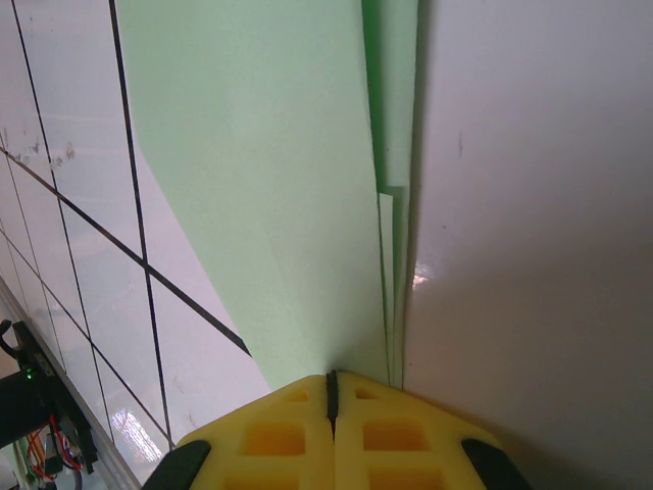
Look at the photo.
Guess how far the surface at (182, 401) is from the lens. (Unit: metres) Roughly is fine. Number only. 0.17
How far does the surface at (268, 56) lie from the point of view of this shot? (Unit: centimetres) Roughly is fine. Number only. 8
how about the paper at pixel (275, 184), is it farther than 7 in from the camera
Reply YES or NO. NO
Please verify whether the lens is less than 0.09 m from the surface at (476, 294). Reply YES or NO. YES
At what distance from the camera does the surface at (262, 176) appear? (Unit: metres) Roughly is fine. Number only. 0.09
